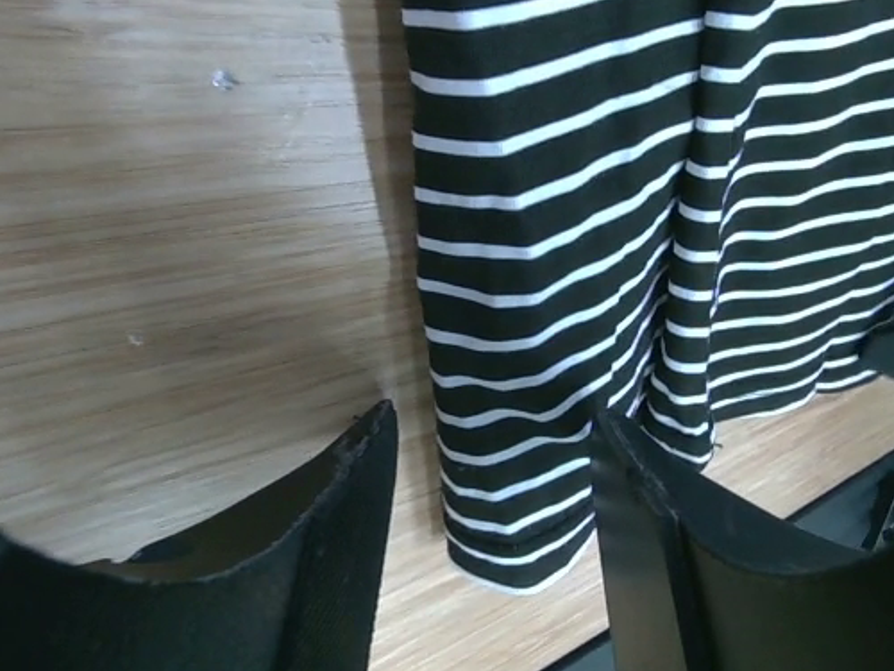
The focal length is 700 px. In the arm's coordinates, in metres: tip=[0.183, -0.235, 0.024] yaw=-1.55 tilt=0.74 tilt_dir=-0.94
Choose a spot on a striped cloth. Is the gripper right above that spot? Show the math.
Striped cloth: at (676, 97)
Going straight down, the gripper lands at: (497, 419)
Error right in the image ≈ 0.040 m
Error up in the image ≈ 0.062 m
Image right, in the arm's axes = (cos(yaw), sin(yaw)) = (cos(-1.55), sin(-1.55)) = (0.021, -1.000)
Image up, in the arm's axes = (-sin(yaw), cos(yaw)) = (1.000, 0.021)
Move = error right × image right + error up × image up = 0.040 × (0.021, -1.000) + 0.062 × (1.000, 0.021) = (0.063, -0.039) m
New position = tip + move = (0.183, -0.235) + (0.063, -0.039) = (0.246, -0.274) m
Distance to move = √(0.063² + (-0.039)²) = 0.074 m
Lined up (within 0.02 m)? 0.074 ≥ 0.02, so no
